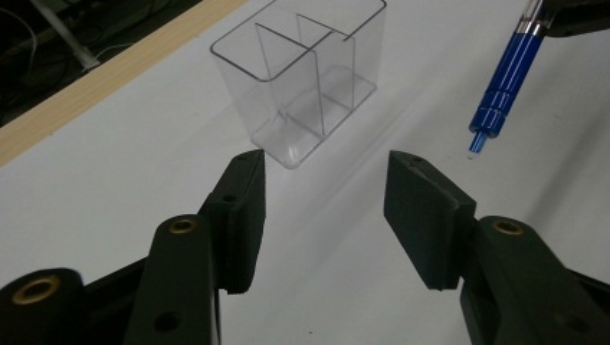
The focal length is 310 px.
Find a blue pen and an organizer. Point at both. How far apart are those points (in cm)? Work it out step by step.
Blue pen: at (511, 69), depth ≈ 12.8 cm
Organizer: at (304, 84), depth ≈ 21.3 cm
Gap in the image plane ≈ 8.8 cm
Depth gap = 21.3 - 12.8 = 8.5 cm
Total distance = √(gap in the image plane² + depth gap²) = √(8.8² + 8.5²) = 12.2 cm
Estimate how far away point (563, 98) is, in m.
0.280
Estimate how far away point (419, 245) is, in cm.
8.9
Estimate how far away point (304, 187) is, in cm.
26.5
